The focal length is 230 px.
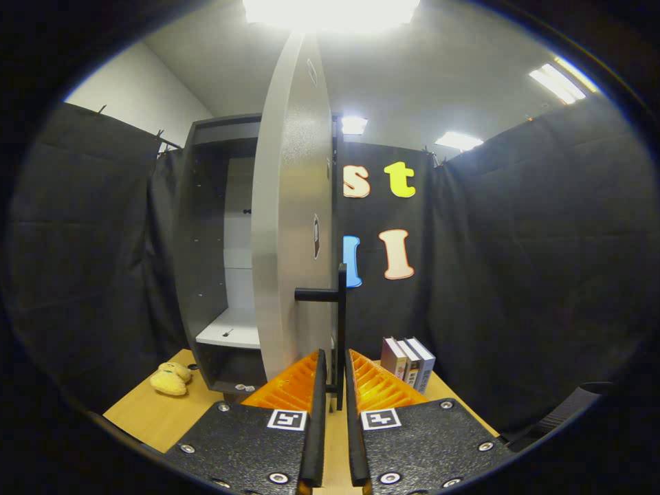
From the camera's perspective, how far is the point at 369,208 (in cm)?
129.2

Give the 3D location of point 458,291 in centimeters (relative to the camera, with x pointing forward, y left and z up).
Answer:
(101.5, -66.5, -25.9)

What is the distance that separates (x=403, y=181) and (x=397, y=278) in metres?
0.70

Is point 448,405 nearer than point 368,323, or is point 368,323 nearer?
point 448,405

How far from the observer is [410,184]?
1328mm

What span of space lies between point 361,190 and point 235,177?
81.2cm

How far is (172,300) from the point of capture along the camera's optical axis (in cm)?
88.2

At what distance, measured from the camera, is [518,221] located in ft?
2.13

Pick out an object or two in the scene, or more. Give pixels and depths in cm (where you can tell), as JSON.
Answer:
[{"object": "tall grey metal cabinet door", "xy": [288, 227]}, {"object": "small yellow soft plush toy", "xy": [170, 379], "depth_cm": 44.0}, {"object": "white shelf", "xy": [231, 330], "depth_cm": 50.2}, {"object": "light wooden tabletop", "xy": [147, 412]}]

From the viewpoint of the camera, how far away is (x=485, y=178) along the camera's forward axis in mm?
853

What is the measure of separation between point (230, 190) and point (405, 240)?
0.99m

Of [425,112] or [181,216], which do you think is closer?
[181,216]

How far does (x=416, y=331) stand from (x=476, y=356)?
470 millimetres

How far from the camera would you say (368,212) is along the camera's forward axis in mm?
1289

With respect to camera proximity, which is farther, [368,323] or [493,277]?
[368,323]

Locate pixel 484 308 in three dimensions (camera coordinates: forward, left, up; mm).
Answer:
(804, -692, -307)

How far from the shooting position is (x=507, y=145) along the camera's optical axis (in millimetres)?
645

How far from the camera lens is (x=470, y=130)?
6.686 ft
